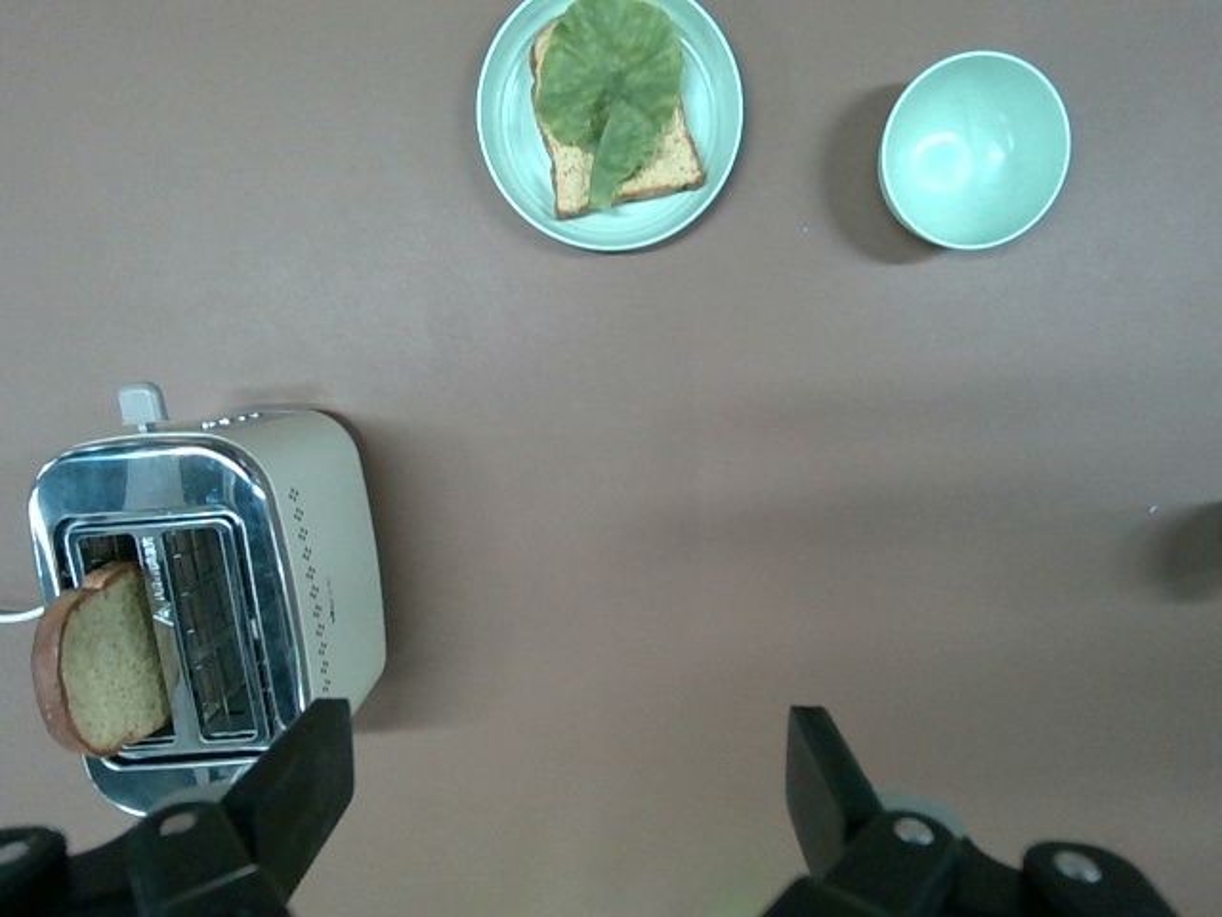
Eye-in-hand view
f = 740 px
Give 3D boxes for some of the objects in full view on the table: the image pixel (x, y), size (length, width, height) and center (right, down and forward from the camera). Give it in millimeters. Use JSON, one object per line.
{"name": "mint green bowl", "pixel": [976, 149], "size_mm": [128, 127, 50], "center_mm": [267, -227, 553]}

